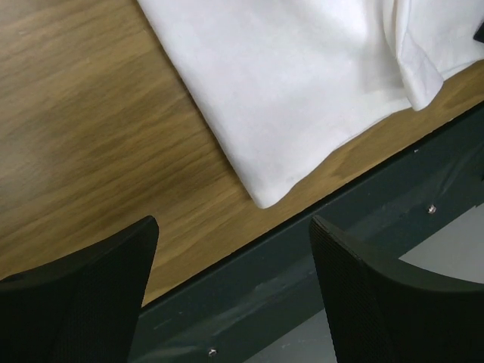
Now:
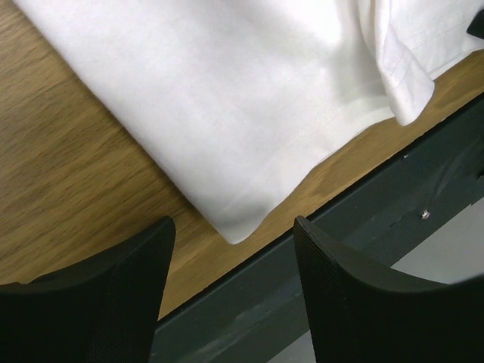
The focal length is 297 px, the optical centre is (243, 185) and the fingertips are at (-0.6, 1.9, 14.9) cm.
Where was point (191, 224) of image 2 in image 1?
[229, 188]
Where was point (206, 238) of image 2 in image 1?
[240, 203]
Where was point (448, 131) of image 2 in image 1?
[455, 131]
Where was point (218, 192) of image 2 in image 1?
[256, 159]
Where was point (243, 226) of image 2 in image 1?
[273, 193]
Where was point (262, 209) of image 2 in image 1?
[290, 178]
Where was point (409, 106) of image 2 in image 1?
[422, 93]
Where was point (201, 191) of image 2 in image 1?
[242, 157]
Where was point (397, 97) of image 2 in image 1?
[412, 86]
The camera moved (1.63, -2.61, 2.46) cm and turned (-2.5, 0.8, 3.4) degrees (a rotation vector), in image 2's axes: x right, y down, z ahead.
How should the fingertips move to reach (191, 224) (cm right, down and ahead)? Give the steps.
Match in image 1: (229, 188)
Lens distortion: small
With the camera's turn undone = (229, 188) rotated by (2.5, -0.8, -3.4) degrees = (225, 176)
Parallax in y = 176 − 224 = -48 px
Pixels from centre = 176 − 185 = -9 px
Depth = (focal length × move down − pixels from centre × move ahead) ÷ parallax = (297 × (-2.61) − (-9) × 2.46) ÷ (-48) = (-775.17 − (-22.14)) ÷ (-48) = -753.03 ÷ (-48) = 15.7 cm
Right of the camera = (x − centre x) × depth ÷ focal length = (191 − 243) × 15.7 ÷ 297 = -2.7 cm
Down from the camera = (y − centre y) × depth ÷ focal length = (224 − 185) × 15.7 ÷ 297 = 2.1 cm
Offset = (right, down, depth) − fingertips = (-2.7, 2.1, 15.7) − (-0.6, 1.9, 14.9) = (-2.1, 0.2, 0.8) cm
Would the fingertips close on that exact spot? maybe
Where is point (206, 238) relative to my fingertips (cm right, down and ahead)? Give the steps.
Match in image 1: (240, 203)
Lens distortion: small
With the camera's turn undone = (240, 203) rotated by (2.5, -0.8, -3.4) degrees = (237, 190)
Parallax in y = 190 − 238 = -48 px
Pixels from centre = 190 − 185 = 5 px
Depth = (focal length × move down − pixels from centre × move ahead) ÷ parallax = (297 × (-2.61) − 5 × 2.46) ÷ (-48) = (-775.17 − 12.3) ÷ (-48) = -787.47 ÷ (-48) = 16.4 cm
Right of the camera = (x − centre x) × depth ÷ focal length = (206 − 243) × 16.4 ÷ 297 = -2.0 cm
Down from the camera = (y − centre y) × depth ÷ focal length = (238 − 185) × 16.4 ÷ 297 = 2.9 cm
Offset = (right, down, depth) − fingertips = (-2.0, 2.9, 16.4) − (-0.6, 1.9, 14.9) = (-1.4, 1.0, 1.5) cm
Would the fingertips close on that exact spot? no
